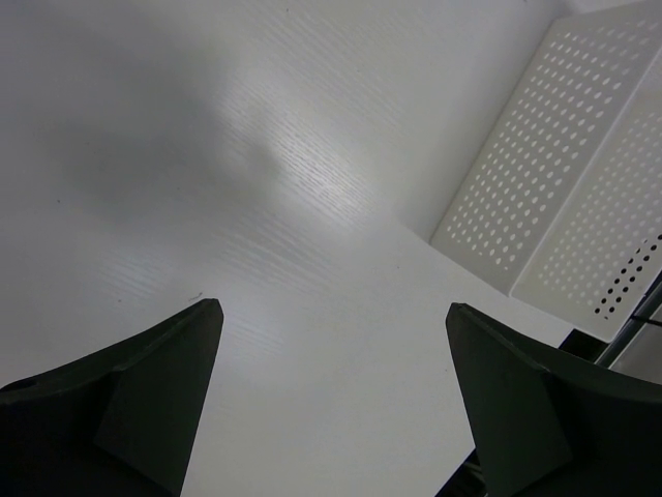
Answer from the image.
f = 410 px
**Question:** If the hand keeps moving straight where it points, how far until the fingertips are level with the perforated white bin at pixel (x=552, y=217) (m)?
**Answer:** 0.096

**Question:** Left or right: where is the perforated white bin at pixel (x=552, y=217) relative to the jaws?
**Answer:** right

